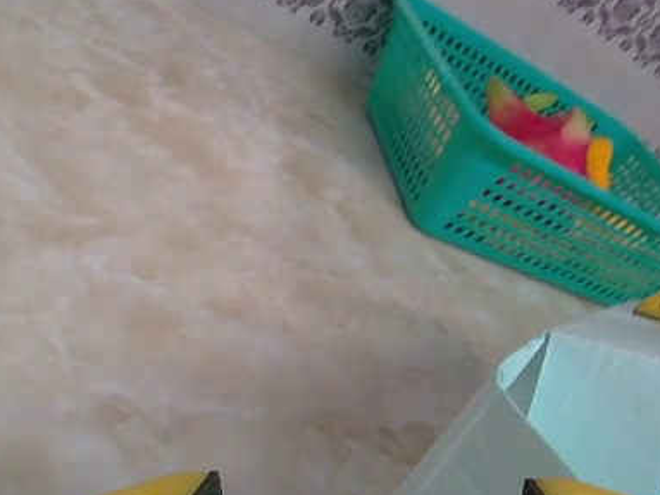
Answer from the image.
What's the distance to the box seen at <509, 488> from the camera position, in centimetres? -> 13.5 cm
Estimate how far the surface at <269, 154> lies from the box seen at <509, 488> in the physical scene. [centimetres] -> 36.4 cm
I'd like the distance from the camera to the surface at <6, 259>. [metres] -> 0.282 m
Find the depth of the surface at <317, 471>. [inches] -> 11.3 in
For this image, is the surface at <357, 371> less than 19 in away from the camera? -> yes
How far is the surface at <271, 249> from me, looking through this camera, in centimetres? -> 38.9 cm
